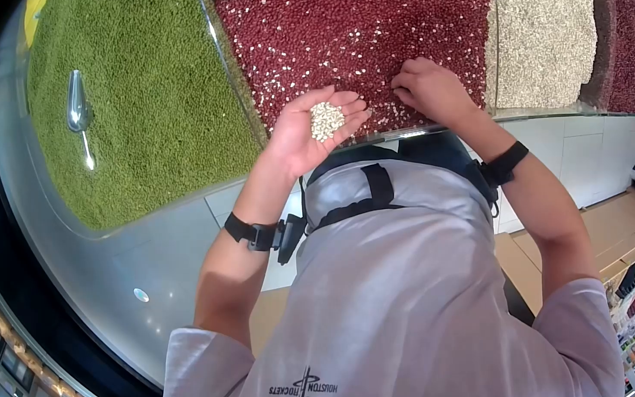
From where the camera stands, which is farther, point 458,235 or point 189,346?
point 458,235

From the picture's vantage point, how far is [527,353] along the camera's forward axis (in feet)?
0.46

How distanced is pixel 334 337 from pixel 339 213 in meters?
0.22

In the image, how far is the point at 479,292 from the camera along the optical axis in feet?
0.74

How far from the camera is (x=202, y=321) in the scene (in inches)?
12.21

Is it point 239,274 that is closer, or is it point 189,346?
point 189,346

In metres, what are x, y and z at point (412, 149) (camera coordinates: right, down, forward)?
(0.331, -0.182, 0.891)

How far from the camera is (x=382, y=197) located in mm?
354

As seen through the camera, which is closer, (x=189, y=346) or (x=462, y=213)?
(x=189, y=346)

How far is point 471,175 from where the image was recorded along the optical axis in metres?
0.37

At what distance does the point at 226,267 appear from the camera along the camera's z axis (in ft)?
1.08

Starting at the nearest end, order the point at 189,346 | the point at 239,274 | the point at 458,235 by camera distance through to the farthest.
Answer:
the point at 189,346 → the point at 458,235 → the point at 239,274

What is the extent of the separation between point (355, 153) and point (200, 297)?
0.38 metres

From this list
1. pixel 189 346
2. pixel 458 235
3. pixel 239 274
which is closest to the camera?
pixel 189 346

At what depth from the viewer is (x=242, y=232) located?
332 mm

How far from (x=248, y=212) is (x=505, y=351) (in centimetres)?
32.6

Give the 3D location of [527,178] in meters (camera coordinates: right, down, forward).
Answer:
(0.266, -0.036, 0.264)

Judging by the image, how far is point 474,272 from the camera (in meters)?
0.26

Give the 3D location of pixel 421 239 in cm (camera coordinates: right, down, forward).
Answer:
(11.7, 4.5, 28.1)

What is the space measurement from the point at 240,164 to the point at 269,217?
0.614 feet

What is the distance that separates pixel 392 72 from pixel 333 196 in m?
0.23

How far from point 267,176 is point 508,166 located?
320 millimetres

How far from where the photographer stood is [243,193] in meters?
0.35
